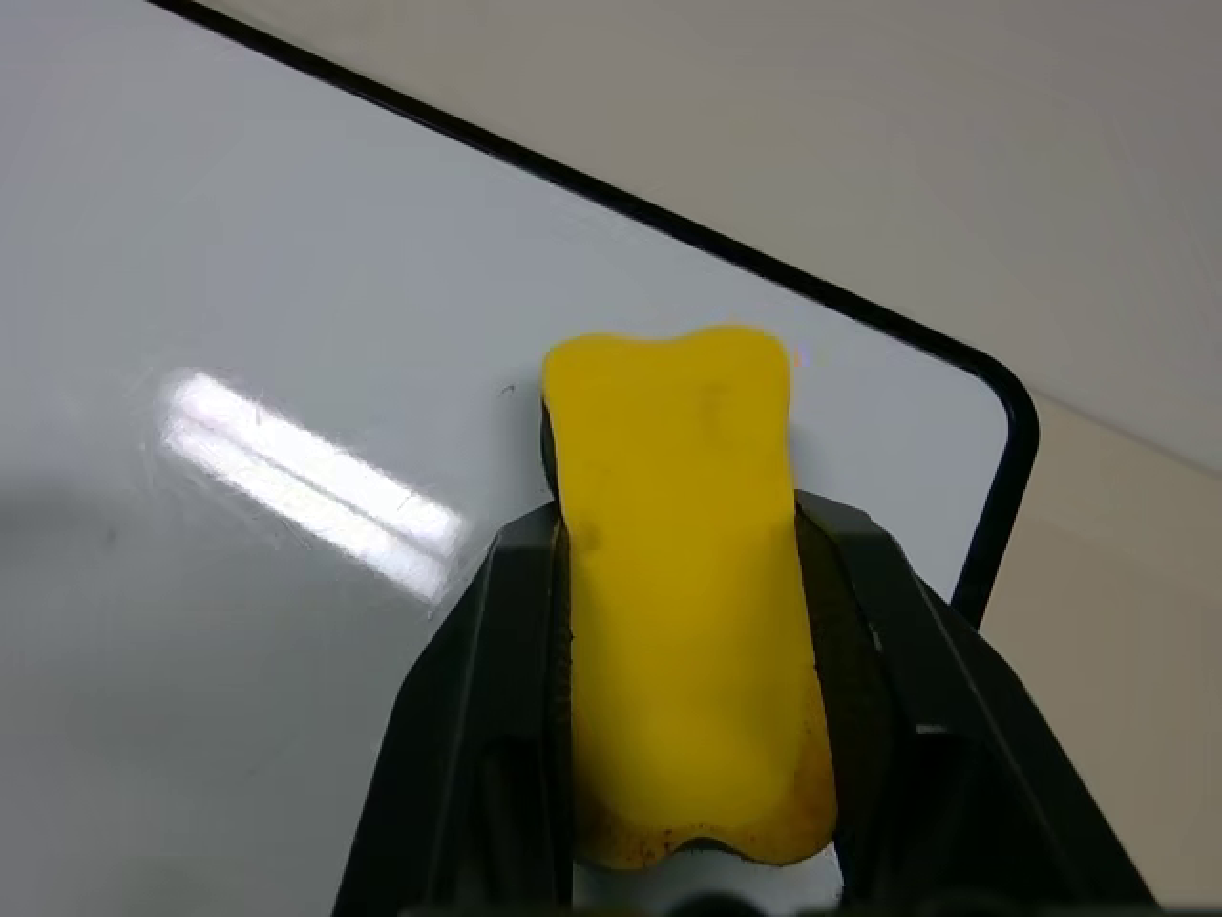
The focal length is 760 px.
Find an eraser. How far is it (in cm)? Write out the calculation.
Pixel: (686, 572)
Endpoints: (670, 338), (708, 837)
Span in the image = √((708 − 670)² + (837 − 338)²) = 500 px
Real span ≈ 6.2 cm
Depth = focal length × real span ÷ span in the image = 760 × 6.2 ÷ 500 = 9.4 cm
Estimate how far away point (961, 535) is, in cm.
11.4
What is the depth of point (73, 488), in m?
0.109
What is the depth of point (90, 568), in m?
0.105
